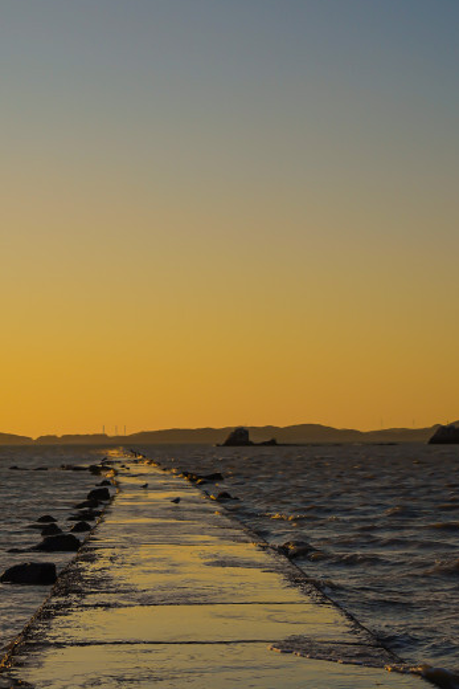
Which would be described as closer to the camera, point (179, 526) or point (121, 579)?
point (121, 579)

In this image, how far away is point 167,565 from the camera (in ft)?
32.8

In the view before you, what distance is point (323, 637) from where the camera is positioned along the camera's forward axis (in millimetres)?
6380

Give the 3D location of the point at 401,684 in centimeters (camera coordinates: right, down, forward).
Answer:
(88, 175, 522)

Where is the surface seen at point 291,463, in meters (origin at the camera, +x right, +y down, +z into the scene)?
(4.31, 8.26, 69.63)

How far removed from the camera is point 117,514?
1708 cm

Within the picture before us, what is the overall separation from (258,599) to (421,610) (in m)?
2.30

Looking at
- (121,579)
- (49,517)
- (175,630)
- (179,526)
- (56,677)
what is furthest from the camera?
(49,517)

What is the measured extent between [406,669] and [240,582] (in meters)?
3.30

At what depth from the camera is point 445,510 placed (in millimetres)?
22097

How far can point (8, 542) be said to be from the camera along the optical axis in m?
17.2

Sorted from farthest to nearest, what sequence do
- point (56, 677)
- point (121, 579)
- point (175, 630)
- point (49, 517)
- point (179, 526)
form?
point (49, 517)
point (179, 526)
point (121, 579)
point (175, 630)
point (56, 677)

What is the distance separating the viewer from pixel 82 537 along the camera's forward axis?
16.3 m

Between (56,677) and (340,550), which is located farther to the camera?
(340,550)

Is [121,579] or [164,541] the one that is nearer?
[121,579]

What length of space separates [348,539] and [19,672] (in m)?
11.1

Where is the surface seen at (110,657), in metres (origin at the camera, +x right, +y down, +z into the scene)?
(-0.69, 1.80, 5.74)

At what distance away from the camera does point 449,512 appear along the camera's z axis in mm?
21673

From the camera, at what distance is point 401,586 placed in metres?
11.1

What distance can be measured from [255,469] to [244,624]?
47623mm

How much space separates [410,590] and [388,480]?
29.3 meters

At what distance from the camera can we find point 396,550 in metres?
14.4

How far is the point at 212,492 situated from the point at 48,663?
2317 cm
